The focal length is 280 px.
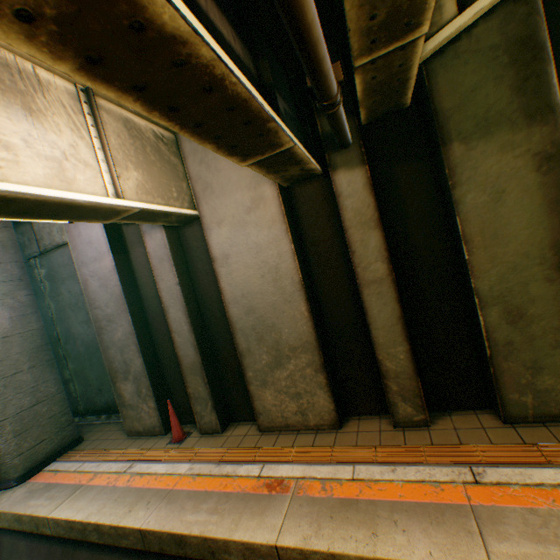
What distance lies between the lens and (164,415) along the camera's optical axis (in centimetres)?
607

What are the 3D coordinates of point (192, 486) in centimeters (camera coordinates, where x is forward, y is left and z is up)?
(426, 134, -314)

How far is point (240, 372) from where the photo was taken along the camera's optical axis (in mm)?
5586

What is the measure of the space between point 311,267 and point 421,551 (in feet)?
11.8

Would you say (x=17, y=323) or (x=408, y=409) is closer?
(x=408, y=409)

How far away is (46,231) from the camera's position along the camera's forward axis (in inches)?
296

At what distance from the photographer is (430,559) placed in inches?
99.5

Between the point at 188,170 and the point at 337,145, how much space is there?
2.59 metres

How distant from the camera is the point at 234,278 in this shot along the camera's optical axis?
4930mm

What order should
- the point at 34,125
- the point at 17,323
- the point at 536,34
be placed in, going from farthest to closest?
the point at 17,323, the point at 536,34, the point at 34,125

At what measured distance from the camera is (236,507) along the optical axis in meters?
3.65

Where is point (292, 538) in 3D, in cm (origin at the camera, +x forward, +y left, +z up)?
(305, -14, -282)

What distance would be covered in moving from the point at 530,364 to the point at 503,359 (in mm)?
299

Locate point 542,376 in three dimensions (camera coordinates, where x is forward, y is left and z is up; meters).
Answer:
(3.64, -3.40, -1.26)

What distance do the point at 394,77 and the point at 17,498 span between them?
9.01 m

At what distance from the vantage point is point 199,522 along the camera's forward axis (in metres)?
3.57

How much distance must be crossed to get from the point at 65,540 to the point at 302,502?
4.08 m

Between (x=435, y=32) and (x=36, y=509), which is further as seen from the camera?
(x=36, y=509)

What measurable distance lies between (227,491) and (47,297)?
751 centimetres

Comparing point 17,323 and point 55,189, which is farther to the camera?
point 17,323

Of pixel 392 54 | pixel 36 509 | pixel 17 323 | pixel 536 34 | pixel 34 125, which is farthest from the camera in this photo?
pixel 17 323

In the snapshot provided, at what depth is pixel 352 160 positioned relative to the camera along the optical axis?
4.02m

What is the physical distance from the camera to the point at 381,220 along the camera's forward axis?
434 centimetres
